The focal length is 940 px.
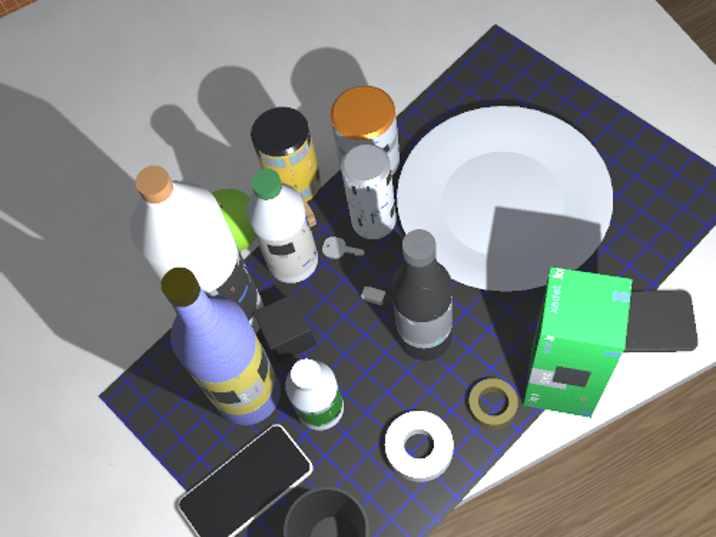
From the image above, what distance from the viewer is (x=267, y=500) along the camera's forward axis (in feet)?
3.248

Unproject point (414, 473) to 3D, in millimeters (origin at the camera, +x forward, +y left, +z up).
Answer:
(979, -58, -212)

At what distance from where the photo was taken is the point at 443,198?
112.9 cm

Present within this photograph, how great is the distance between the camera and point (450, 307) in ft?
3.138

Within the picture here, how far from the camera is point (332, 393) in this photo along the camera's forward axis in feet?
3.139

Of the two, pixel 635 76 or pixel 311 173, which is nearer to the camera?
pixel 311 173

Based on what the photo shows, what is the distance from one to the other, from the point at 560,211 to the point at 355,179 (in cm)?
26.2

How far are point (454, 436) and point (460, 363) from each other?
0.082 meters

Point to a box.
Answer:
[577, 341]

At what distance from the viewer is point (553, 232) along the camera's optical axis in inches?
43.21

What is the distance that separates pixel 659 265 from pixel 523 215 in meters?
0.160

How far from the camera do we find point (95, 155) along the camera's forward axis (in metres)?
1.207

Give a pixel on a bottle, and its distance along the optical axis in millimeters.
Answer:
(191, 238), 855 millimeters

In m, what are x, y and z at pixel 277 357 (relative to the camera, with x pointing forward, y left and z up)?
(1.045, 0.090, -0.099)

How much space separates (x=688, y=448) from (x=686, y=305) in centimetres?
63.4

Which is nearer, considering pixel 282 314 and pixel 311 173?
pixel 282 314

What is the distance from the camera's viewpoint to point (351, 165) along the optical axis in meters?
1.008

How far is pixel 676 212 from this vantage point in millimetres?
1099

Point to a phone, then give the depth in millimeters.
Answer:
(244,487), 998 millimeters
